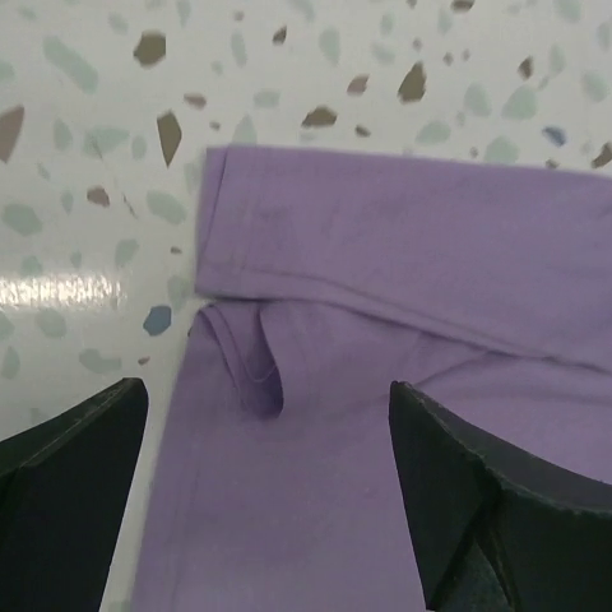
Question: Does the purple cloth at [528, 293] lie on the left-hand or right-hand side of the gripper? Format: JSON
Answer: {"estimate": "right"}

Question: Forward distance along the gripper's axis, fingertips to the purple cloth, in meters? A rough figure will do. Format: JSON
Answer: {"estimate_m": 0.11}

